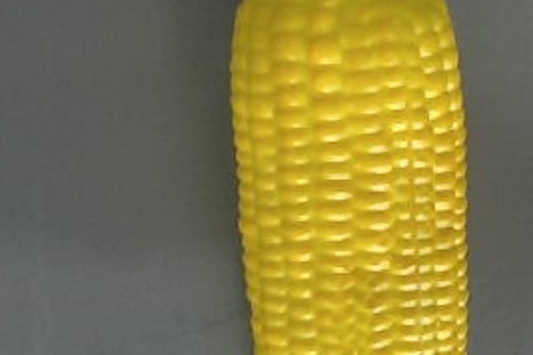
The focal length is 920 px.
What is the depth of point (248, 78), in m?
0.192
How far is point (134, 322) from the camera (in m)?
0.233
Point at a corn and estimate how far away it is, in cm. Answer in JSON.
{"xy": [346, 62], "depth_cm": 18.5}
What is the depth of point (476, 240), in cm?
23.7
